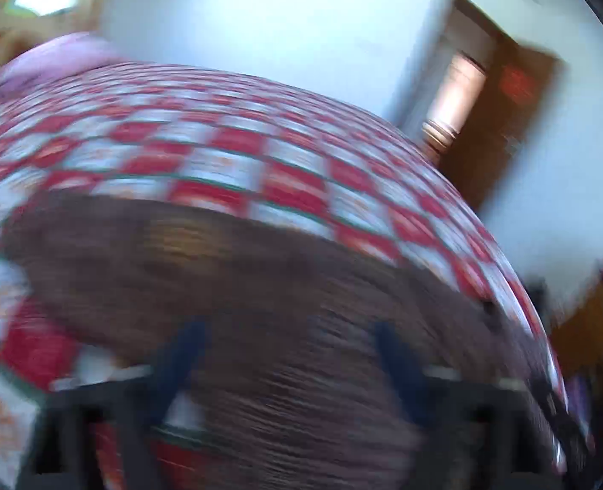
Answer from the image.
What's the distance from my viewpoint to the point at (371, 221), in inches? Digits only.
14
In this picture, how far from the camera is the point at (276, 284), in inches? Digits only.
8
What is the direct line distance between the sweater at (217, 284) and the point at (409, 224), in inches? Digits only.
13
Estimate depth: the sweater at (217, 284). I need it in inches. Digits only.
7
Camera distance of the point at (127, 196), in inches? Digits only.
9
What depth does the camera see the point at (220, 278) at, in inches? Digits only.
8
